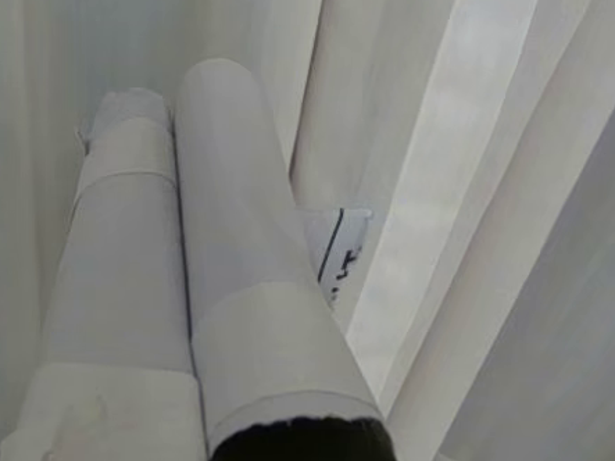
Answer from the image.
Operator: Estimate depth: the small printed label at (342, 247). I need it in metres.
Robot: Approximately 0.484 m.
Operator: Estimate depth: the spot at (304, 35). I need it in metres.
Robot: Approximately 0.389 m.
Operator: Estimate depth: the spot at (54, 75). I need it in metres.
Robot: Approximately 0.466 m.
